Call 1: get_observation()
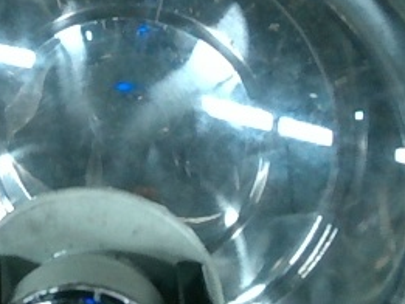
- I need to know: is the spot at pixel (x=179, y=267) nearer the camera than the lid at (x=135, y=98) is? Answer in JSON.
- {"value": true}
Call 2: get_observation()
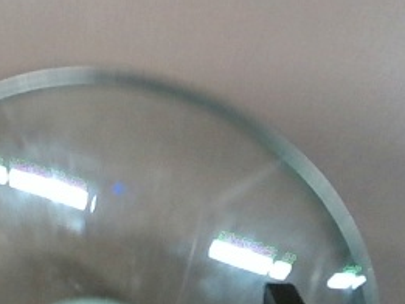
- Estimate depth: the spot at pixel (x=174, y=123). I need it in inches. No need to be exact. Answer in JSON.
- {"value_in": 10}
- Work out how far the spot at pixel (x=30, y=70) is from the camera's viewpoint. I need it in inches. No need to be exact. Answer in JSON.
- {"value_in": 10}
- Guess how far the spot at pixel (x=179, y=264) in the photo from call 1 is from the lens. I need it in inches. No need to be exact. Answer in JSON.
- {"value_in": 6}
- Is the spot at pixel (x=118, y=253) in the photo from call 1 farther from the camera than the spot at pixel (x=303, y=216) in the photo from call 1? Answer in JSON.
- {"value": false}
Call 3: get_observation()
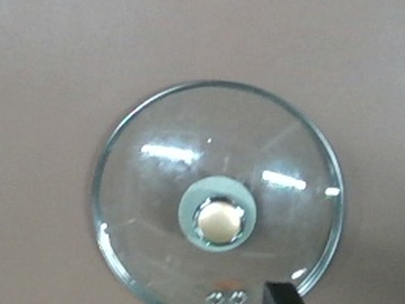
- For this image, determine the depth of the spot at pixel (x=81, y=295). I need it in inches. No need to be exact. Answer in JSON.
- {"value_in": 24}
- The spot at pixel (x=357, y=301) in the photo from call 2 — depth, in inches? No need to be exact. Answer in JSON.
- {"value_in": 11}
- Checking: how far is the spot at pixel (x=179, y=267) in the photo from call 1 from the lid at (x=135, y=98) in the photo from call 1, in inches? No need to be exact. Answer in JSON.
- {"value_in": 3}
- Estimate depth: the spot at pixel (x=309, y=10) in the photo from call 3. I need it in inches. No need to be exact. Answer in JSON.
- {"value_in": 23}
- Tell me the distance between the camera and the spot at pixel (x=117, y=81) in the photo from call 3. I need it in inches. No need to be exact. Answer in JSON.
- {"value_in": 23}
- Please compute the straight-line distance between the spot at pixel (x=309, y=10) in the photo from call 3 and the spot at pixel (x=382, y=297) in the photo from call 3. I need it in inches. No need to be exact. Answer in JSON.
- {"value_in": 11}
